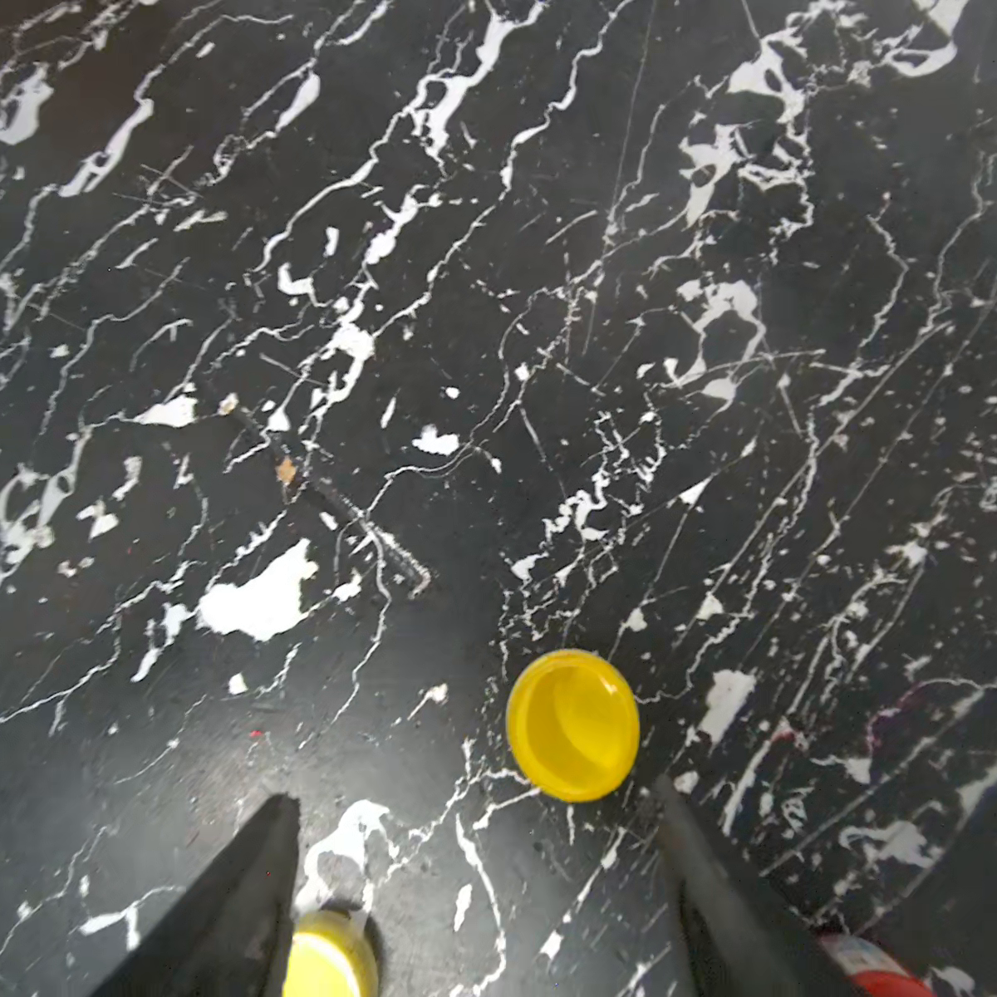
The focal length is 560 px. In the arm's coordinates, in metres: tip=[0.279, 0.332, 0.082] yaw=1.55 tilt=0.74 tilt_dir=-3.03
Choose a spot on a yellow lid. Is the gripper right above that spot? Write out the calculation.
Yellow lid: pixel (574, 724)
Spot straight below the gripper: (512, 760)
Offset right in the image ~ 0.017 m
Offset up in the image ~ 0.012 m
Image right, in the arm's axes = (cos(yaw), sin(yaw)) = (cos(1.55), sin(1.55)) = (0.021, 1.000)
Image up, in the arm's axes = (-sin(yaw), cos(yaw)) = (-1.000, 0.021)
Move = offset right * image right + offset up * image up = 0.017 * (0.021, 1.000) + 0.012 * (-1.000, 0.021) = (-0.012, 0.017) m
Target = tip + move = (0.279, 0.332) + (-0.012, 0.017) = (0.267, 0.349) m
Length of the move = sqrt((-0.012)**2 + 0.017**2) = 0.021 m
Lined up (within 0.02 m)? 0.021 >= 0.02, so no
